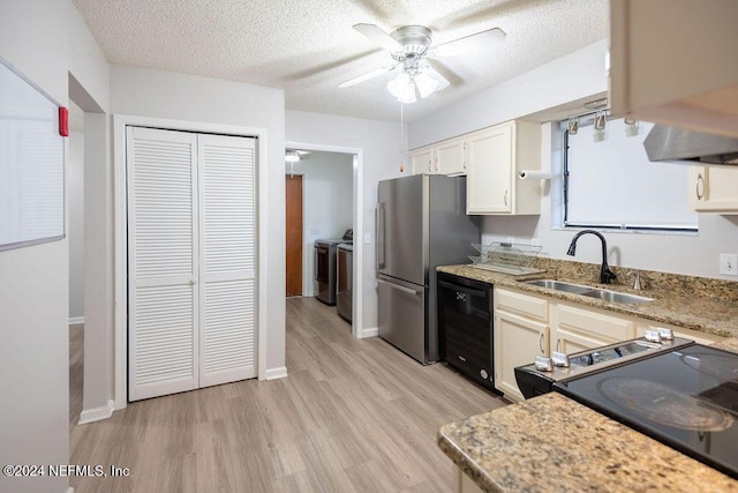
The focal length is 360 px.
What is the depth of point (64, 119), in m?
1.588
